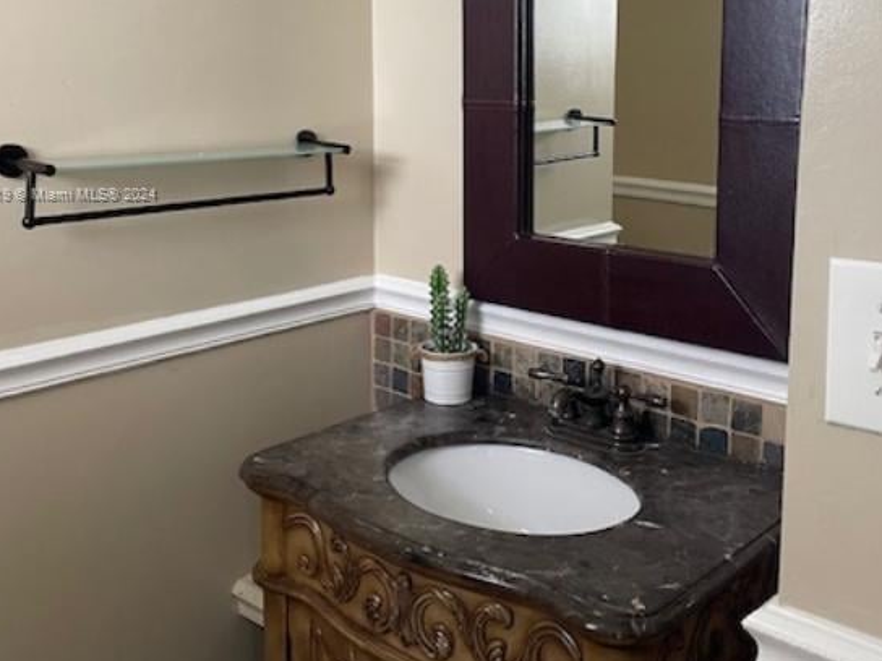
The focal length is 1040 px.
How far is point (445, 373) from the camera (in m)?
1.85
